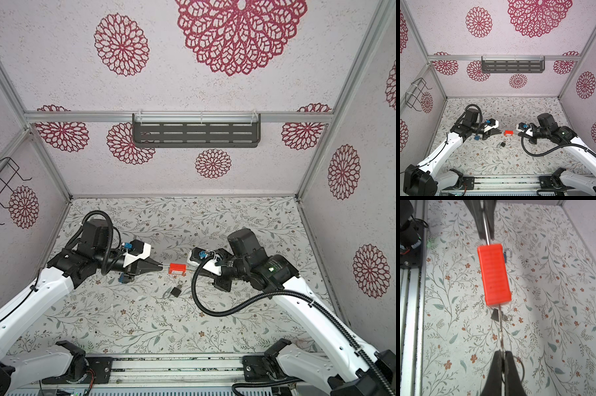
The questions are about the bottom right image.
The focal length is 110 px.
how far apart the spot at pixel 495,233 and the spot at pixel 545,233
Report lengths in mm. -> About 248 mm.
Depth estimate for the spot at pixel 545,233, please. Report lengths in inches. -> Estimated at 20.2 in.
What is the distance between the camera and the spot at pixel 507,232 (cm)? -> About 48.1 cm.
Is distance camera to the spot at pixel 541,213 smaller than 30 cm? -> no
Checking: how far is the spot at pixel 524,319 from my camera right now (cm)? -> About 35.3 cm from the camera.
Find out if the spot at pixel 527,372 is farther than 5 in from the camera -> yes
